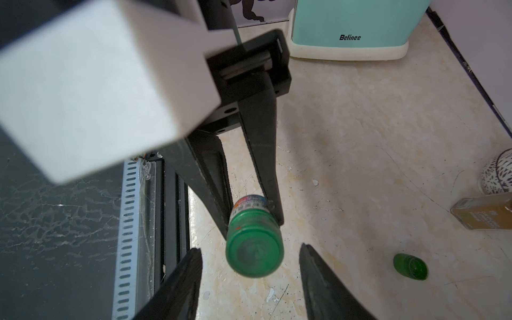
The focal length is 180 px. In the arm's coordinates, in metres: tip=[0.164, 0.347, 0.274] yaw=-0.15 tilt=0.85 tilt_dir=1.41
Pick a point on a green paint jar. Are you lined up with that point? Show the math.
Green paint jar: pixel (255, 249)
Where the gripper would land if lowered vertically: (250, 255)
Error right in the image ≈ 0.003 m
Error up in the image ≈ 0.002 m
Image right, in the arm's axes = (cos(yaw), sin(yaw)) = (cos(-0.15), sin(-0.15)) = (0.989, -0.149)
Image up, in the arm's axes = (-sin(yaw), cos(yaw)) = (0.149, 0.989)
Move = error right · image right + error up · image up = 0.003 · (0.989, -0.149) + 0.002 · (0.149, 0.989) = (0.003, 0.002) m
Goal = tip + move = (0.164, 0.347) + (0.003, 0.002) = (0.167, 0.349) m
Length of the move = √(0.003² + 0.002²) = 0.004 m
Lined up (within 0.02 m)? 0.004 < 0.02, so yes
